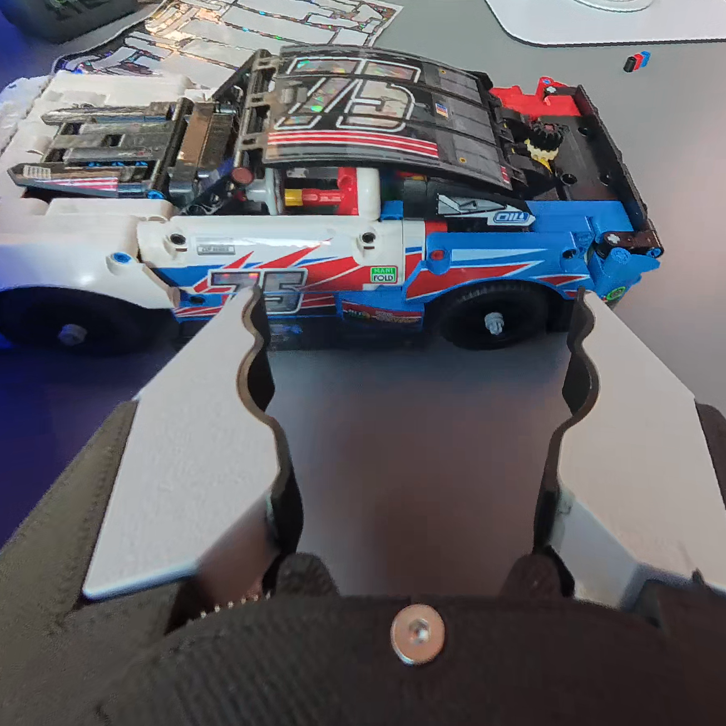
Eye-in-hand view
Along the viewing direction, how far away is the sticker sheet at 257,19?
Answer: 32.6 cm
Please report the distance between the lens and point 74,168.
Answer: 16.4 cm
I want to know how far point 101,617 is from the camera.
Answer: 6.3 cm
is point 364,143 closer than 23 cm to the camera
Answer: yes
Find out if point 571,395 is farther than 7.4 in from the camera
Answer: no
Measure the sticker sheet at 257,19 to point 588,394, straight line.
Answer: 37.5 cm
